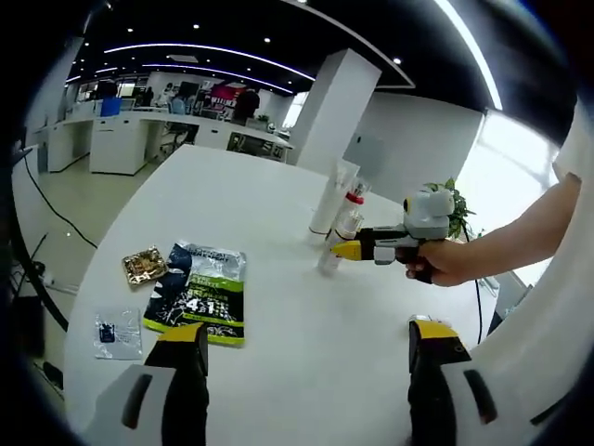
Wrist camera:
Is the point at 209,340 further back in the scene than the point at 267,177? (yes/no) no
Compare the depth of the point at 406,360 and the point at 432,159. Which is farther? The point at 432,159 is more distant.
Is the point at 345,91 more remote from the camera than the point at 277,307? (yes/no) yes
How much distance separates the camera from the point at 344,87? It's 214.8 cm away.
